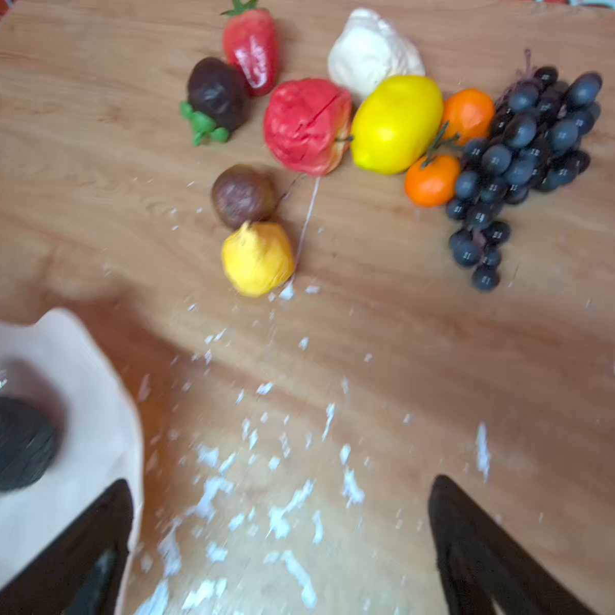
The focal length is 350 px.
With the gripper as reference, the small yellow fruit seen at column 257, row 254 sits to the left.
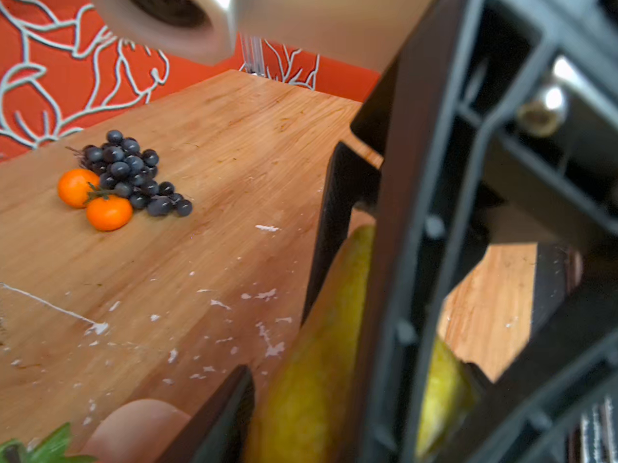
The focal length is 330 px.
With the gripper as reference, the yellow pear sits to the left.
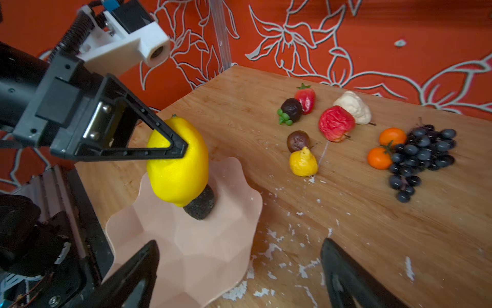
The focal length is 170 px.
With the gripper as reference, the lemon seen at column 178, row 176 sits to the left.
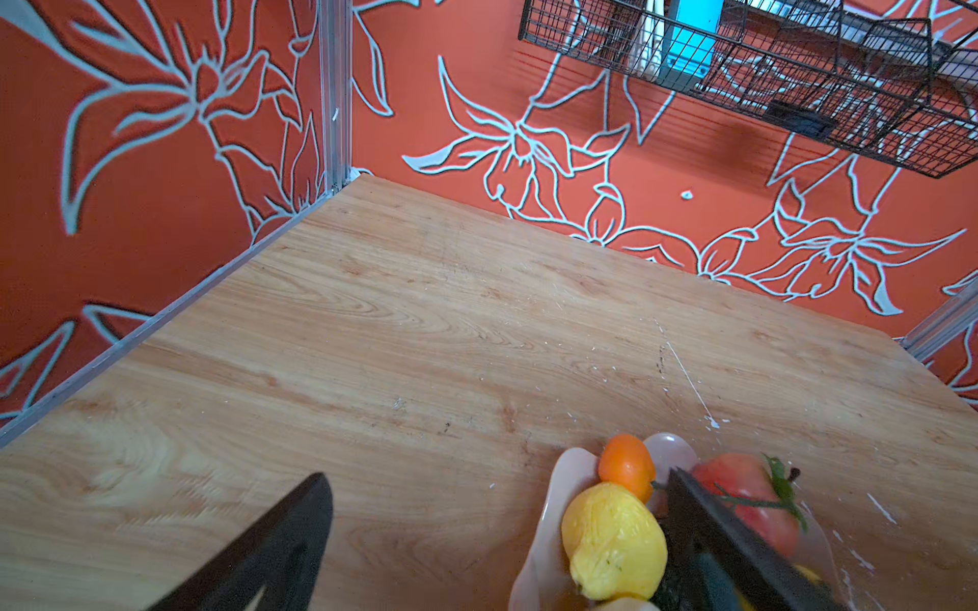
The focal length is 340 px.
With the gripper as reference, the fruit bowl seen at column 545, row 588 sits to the right.
